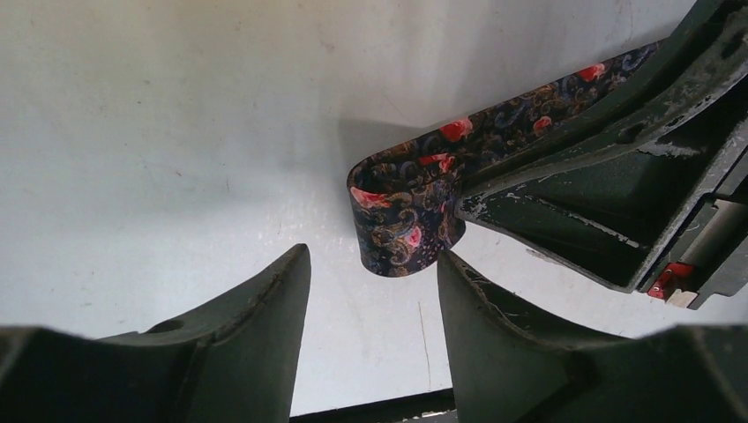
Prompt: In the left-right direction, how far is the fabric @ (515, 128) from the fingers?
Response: The left/right displacement of the fabric @ (515, 128) relative to the tool tip is 7.8 cm right.

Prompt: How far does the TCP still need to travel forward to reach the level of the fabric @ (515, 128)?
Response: The fingertips would draw level with the fabric @ (515, 128) after a forward move of 8.3 cm.

